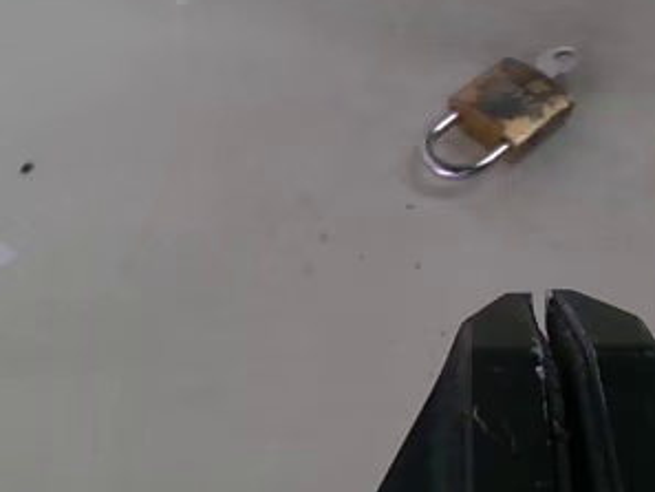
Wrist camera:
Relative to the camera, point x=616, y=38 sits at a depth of 236 mm.
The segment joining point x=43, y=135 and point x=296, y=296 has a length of 82 mm.
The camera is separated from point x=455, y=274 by 196 mm.
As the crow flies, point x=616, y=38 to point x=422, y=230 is 86 mm.
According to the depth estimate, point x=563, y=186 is 208 mm from the camera.
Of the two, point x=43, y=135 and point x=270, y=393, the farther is point x=43, y=135.
